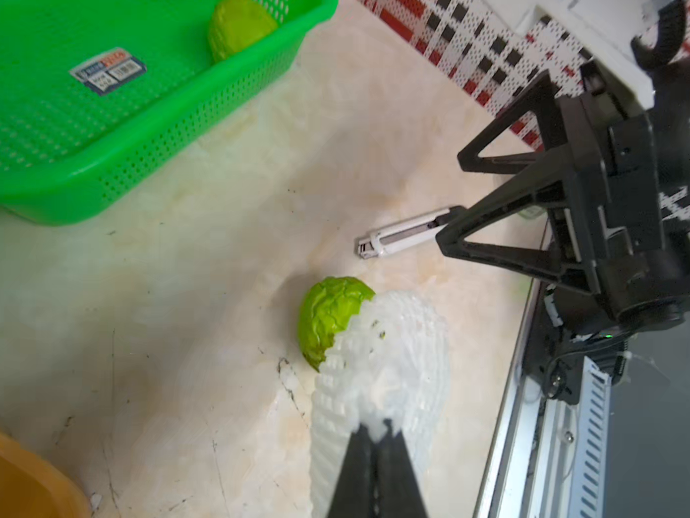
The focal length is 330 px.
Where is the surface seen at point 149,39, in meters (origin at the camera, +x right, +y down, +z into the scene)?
(-0.199, -0.212, 0.360)

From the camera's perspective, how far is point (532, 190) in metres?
0.139

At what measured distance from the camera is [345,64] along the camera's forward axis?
1.497ft

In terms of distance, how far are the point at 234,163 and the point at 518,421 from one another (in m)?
0.370

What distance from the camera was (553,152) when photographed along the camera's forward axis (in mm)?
137

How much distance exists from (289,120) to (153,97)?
0.130 metres

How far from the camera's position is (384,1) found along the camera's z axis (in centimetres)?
55.6

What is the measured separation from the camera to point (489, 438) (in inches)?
12.08

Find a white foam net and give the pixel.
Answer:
(388,349)

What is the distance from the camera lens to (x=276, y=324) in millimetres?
290

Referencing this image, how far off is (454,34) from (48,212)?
579 mm

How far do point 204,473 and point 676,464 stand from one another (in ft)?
1.645

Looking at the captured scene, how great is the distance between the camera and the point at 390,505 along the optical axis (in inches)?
2.58

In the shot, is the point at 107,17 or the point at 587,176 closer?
the point at 587,176

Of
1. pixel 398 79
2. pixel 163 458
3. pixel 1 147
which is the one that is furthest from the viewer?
pixel 398 79

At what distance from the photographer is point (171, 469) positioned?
23.3 centimetres

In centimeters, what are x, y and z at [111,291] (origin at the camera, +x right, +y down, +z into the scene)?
(-17.0, 2.2, 26.4)

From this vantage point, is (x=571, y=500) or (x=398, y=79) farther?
(x=398, y=79)
